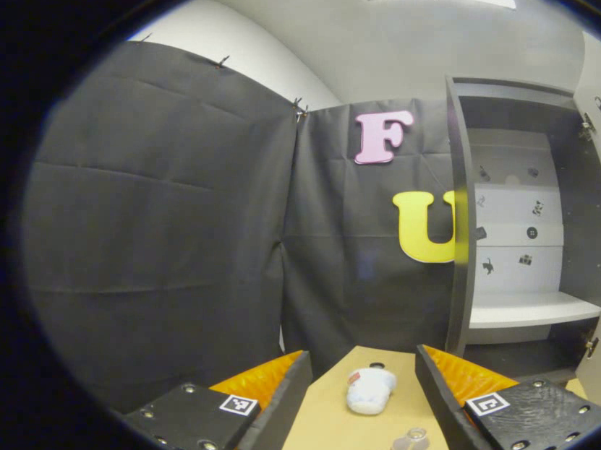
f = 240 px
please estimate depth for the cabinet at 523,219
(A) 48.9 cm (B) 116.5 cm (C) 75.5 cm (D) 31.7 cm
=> (A)
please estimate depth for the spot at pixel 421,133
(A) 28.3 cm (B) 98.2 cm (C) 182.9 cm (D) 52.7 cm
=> (B)
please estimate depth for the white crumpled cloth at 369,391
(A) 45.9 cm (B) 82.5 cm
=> (A)
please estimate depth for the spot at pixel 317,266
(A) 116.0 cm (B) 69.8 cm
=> (A)
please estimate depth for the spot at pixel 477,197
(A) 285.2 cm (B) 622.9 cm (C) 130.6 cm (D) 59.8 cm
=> (D)
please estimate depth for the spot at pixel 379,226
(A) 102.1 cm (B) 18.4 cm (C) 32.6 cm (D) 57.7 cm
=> (A)
